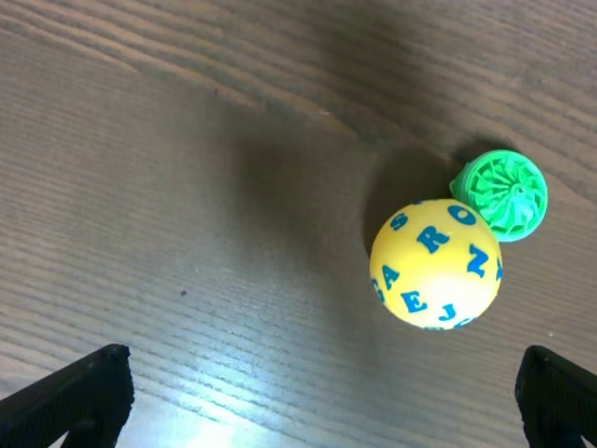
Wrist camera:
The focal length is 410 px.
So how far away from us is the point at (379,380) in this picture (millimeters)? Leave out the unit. 234
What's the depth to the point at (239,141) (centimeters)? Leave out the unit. 24.1
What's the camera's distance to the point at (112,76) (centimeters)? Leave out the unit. 24.2
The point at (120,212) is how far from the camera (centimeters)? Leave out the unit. 23.6
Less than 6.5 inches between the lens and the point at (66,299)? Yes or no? No.
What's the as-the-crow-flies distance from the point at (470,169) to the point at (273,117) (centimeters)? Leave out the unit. 11.8
